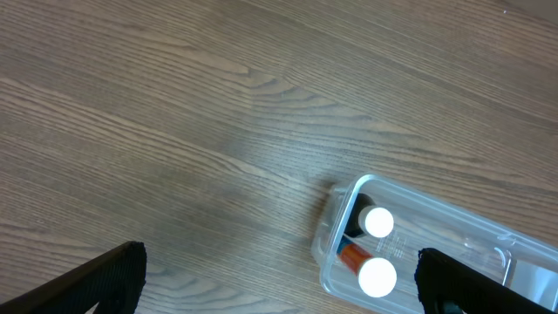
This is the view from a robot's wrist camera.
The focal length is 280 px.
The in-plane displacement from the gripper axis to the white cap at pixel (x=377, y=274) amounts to 8.6 centimeters right and 13.0 centimeters down.
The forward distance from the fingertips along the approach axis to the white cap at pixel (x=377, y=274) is 10.9 centimeters.
